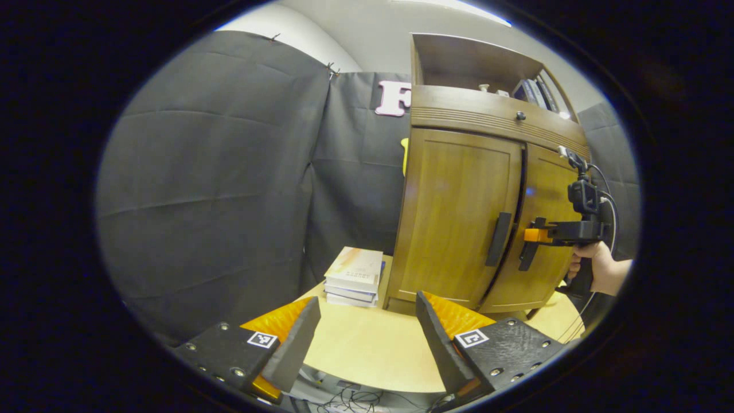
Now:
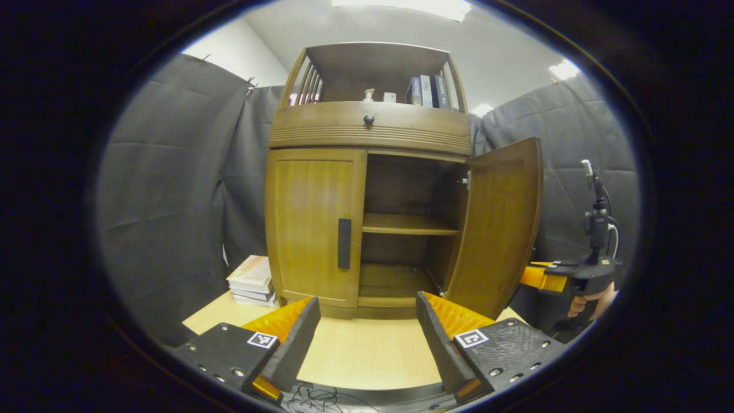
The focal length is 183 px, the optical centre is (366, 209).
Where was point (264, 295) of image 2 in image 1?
[370, 295]
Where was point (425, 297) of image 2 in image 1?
on the gripper
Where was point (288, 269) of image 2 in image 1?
[417, 266]
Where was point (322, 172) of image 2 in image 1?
[479, 161]
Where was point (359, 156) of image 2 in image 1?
[515, 150]
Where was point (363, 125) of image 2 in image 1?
[513, 120]
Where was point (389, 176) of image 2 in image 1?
hidden
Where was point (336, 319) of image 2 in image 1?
hidden
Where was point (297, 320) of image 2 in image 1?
on the gripper
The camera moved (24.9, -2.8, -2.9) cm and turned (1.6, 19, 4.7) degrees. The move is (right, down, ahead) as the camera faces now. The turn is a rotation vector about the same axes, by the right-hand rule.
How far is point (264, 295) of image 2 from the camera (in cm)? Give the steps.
Match in image 1: (370, 295)
Lens distortion: too large to triangulate
Estimated depth: about 54.5 cm
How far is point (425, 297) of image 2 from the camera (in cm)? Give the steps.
Match in image 1: it moves with the camera, so can't triangulate
Estimated depth: about 13.1 cm
